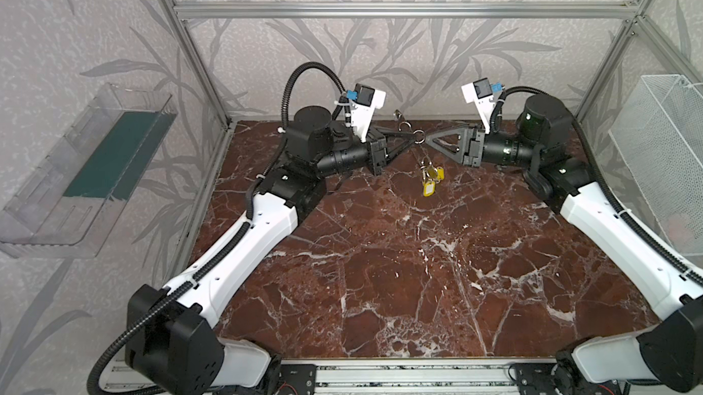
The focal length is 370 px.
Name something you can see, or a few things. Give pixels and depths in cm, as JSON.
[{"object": "white wire mesh basket", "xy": [699, 200], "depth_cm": 79.0}]
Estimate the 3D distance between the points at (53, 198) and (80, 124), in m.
0.14
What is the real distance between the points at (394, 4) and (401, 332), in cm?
80.3
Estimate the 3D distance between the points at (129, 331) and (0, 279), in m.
0.35
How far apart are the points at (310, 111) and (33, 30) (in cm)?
48.1
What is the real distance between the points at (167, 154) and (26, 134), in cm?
37.9
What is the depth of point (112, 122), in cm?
78.1
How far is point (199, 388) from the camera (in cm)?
43.9
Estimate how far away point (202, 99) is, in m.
1.16
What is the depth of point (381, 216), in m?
1.01
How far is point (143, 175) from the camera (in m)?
0.69
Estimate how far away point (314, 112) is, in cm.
57.4
